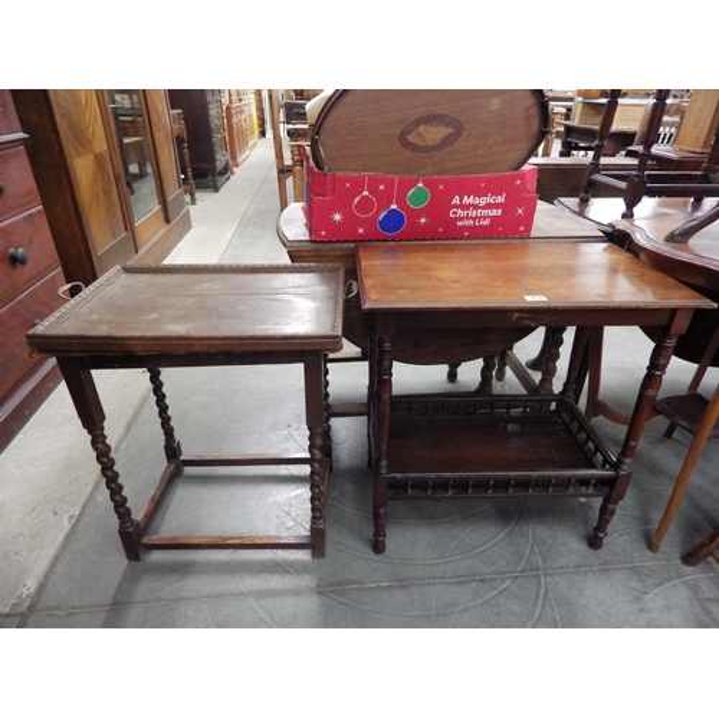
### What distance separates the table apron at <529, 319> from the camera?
Roughly 1.23 meters.

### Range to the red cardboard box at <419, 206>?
1.45 meters, roughly.

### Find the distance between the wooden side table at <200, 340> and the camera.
1.16 meters.

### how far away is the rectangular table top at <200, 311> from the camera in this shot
1.25 meters from the camera.

